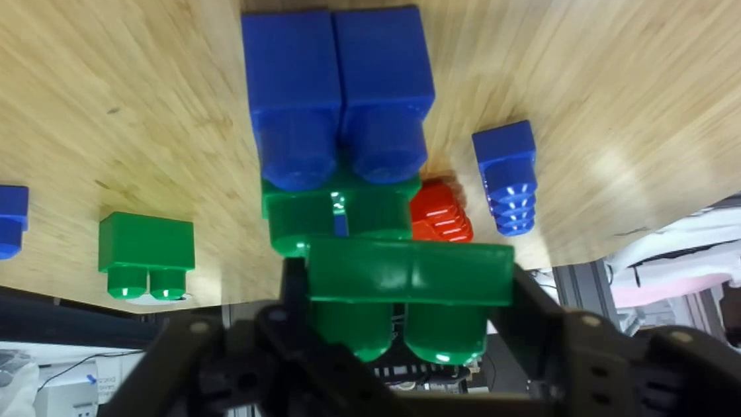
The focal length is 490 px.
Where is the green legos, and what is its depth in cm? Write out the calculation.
Position in the image: (409, 274)
Opposite edges: (310, 297), (499, 306)
Span in the image = √((499 - 310)² + (306 - 297)²) = 189 px
Real span ≈ 5.6 cm
Distance = focal length × real span / span in the image = 490 × 5.6 / 189 = 14.5 cm
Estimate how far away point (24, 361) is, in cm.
87.5
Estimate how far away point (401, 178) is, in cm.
17.2
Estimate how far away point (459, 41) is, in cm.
19.2
